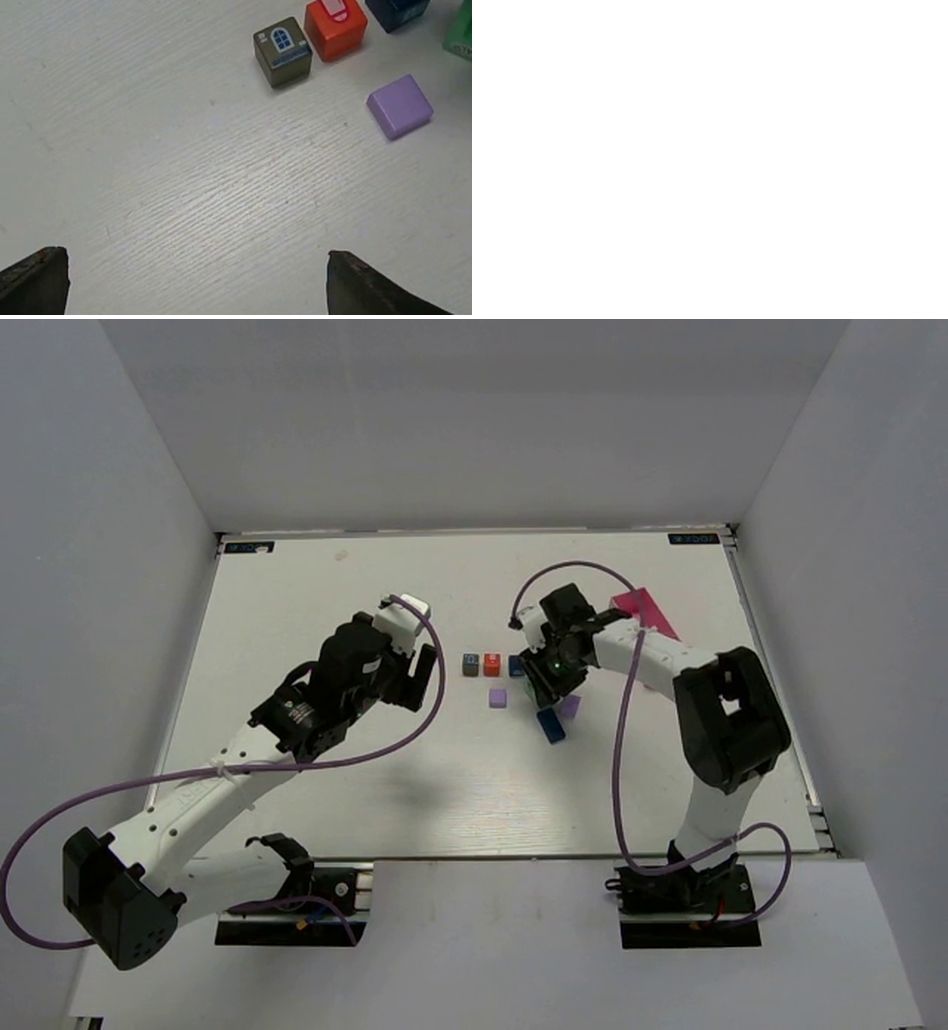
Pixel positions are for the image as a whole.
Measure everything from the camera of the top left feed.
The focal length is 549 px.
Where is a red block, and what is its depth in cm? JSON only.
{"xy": [336, 24], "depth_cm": 34.4}
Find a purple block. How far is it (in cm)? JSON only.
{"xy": [401, 107], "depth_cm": 34.4}
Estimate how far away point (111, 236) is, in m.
0.36
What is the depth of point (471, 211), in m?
0.34
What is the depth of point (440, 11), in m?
0.37
